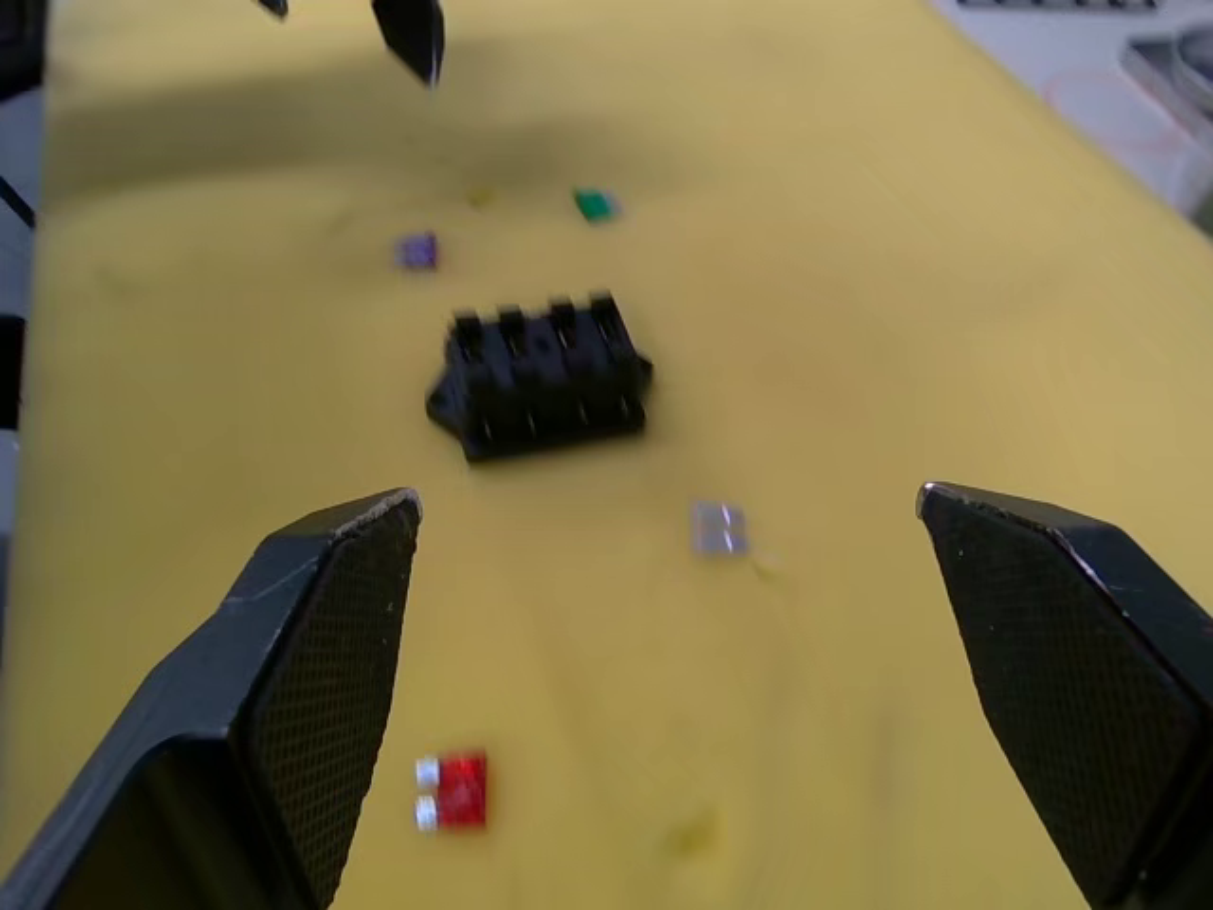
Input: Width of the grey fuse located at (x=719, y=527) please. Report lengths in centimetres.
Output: 1.6
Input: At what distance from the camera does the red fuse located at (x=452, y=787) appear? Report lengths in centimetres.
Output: 18.9
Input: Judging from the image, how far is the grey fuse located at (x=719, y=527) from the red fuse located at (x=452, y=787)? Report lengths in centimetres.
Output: 10.7
